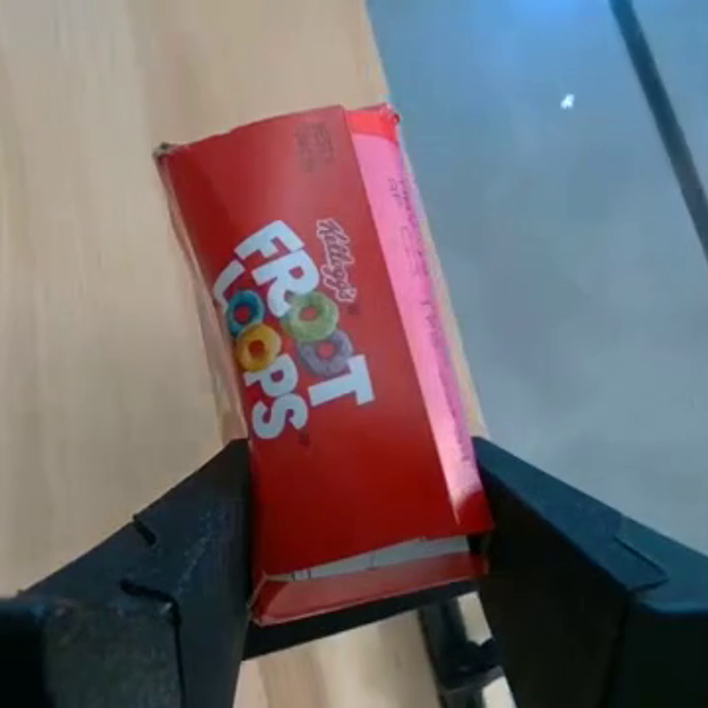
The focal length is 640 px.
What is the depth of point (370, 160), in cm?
9.4
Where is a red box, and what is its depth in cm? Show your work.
Location: (290, 187)
Opposite edges: (278, 119), (378, 598)
Size in the image = √((378 − 278)² + (598 − 119)²) = 489 px
Real size ≈ 7.0 cm
Depth = focal length × real size / size in the image = 640 × 7.0 / 489 = 9.2 cm
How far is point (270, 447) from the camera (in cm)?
8.8
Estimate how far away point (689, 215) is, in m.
1.653
